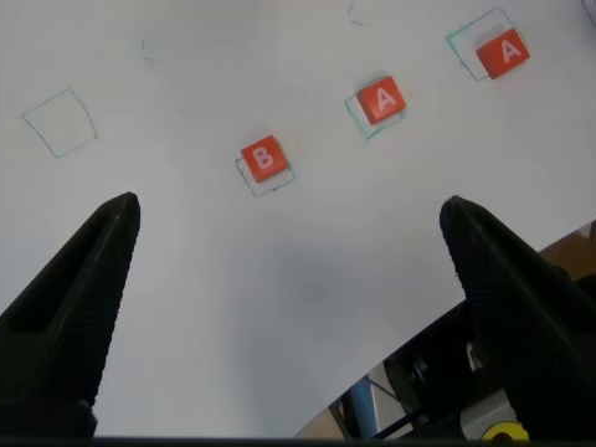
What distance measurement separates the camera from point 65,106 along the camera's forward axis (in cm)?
32.8

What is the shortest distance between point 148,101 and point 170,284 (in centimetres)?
16.2

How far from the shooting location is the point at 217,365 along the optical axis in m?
0.35

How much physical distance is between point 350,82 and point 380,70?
29 millimetres

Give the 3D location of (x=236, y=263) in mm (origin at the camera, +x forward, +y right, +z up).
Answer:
(348, -54, -35)

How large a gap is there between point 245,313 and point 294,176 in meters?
0.13

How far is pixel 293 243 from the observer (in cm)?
35.4

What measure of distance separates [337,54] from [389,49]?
4.7 centimetres

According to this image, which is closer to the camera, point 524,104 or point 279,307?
point 279,307

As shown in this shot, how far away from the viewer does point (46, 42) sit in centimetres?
32.5

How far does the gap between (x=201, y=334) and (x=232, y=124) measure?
186 millimetres

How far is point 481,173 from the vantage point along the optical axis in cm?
37.4

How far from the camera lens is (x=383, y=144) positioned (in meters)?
0.36

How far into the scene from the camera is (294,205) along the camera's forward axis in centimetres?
35.3

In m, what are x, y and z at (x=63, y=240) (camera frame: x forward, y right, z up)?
(0.330, -0.204, -0.015)

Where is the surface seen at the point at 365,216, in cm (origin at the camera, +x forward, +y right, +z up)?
(36.1, 5.8, 0.6)

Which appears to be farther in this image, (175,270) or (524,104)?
(524,104)

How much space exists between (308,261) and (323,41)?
0.19 metres

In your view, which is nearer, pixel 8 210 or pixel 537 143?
pixel 8 210

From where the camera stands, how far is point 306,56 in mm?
353

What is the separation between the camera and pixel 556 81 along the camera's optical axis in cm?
38.1
